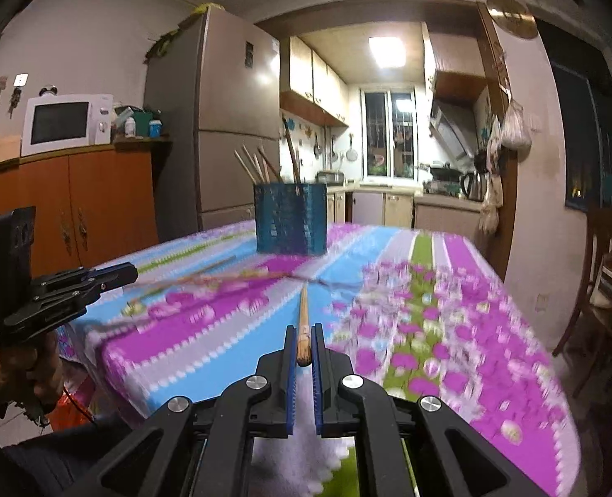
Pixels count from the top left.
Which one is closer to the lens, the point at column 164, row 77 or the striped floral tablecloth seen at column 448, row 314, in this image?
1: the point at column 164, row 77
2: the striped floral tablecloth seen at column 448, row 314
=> 2
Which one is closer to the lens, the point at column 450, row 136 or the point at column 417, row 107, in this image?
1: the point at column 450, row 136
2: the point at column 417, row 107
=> 1
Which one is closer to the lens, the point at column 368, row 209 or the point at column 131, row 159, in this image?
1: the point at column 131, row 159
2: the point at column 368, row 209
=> 1
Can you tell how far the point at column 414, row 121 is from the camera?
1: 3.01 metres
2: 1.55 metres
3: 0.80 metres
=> 1
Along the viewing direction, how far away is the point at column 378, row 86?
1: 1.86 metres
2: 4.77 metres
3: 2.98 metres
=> 3
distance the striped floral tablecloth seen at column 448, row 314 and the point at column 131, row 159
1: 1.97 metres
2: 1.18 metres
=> 2
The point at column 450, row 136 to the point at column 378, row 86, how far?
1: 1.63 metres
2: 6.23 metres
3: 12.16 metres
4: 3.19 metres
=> 1
